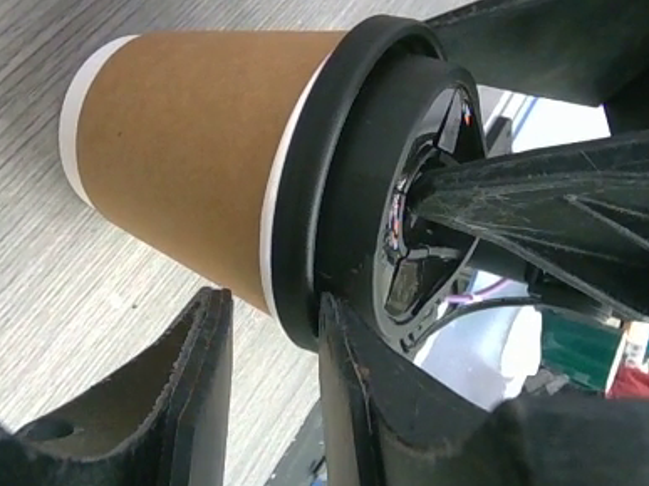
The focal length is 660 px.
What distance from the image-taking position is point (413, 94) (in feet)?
0.472

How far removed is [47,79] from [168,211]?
0.061 meters

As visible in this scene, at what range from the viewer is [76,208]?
0.679ft

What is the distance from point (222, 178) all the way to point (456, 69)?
0.060 metres

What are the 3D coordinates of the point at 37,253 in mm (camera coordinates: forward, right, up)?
(199, -89, -3)

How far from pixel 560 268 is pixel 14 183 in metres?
0.155

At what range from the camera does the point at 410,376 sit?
0.094 m

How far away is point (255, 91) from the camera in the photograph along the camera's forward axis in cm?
14.8

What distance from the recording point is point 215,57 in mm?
163

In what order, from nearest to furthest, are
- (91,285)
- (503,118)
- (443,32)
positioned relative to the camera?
1. (443,32)
2. (91,285)
3. (503,118)

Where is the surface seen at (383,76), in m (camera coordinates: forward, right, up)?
(0.147, 0.013, 0.037)

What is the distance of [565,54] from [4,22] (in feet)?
0.521

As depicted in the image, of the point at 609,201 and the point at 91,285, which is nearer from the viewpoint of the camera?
the point at 609,201

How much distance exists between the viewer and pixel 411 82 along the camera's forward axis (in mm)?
146

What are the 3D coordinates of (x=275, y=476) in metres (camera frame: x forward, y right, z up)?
(0.387, -0.029, -0.136)

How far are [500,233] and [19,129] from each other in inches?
5.36

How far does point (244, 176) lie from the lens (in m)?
0.144

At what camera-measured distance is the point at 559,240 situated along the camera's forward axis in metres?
0.178

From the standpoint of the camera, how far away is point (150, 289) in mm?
248

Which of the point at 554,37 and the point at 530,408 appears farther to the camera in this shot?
the point at 554,37

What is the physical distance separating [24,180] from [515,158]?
136 mm

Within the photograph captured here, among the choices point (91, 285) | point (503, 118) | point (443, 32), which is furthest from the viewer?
point (503, 118)

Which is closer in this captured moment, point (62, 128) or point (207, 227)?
point (207, 227)
